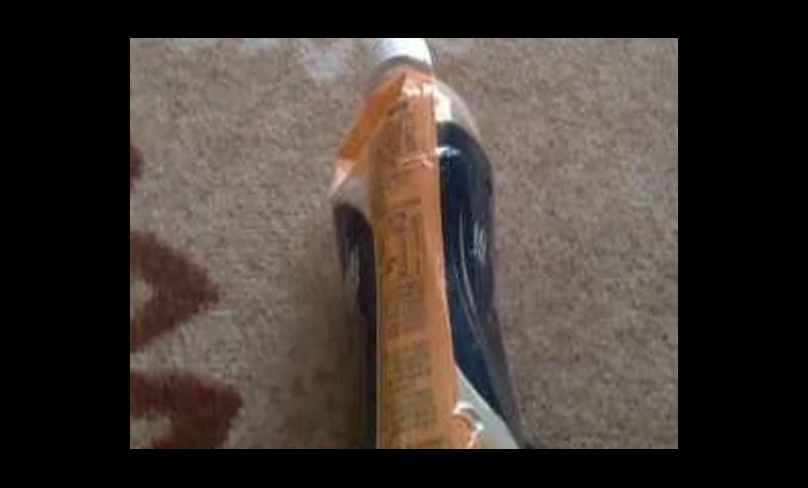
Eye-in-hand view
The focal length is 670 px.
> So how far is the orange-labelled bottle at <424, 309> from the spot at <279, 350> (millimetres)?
79 mm.
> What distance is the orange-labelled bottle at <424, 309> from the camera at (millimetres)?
196 mm.
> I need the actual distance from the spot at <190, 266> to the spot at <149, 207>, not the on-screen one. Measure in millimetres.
32 mm.
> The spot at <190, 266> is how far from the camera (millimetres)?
270 mm.
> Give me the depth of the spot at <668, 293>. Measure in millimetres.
272 mm.
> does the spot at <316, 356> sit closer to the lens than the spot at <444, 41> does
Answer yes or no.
Yes.
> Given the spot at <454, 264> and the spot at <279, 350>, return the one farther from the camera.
The spot at <279, 350>.
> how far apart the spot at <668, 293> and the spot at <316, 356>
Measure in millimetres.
145 mm.
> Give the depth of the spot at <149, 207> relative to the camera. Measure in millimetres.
285 mm.
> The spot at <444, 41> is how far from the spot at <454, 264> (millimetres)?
161 mm.
